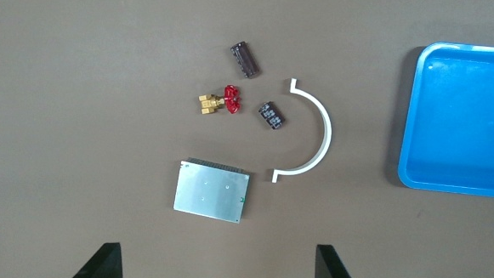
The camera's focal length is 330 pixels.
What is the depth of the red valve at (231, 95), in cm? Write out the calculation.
Real size ≈ 5.0 cm
Endpoints: (230, 85), (234, 112)
Size in pixels = √((234 − 230)² + (112 − 85)²) = 27 px
Depth = focal length × real size ÷ size in pixels = 330 × 5.0 ÷ 27 = 61.1 cm
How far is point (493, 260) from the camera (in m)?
0.65
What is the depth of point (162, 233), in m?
0.68
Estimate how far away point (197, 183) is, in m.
0.62
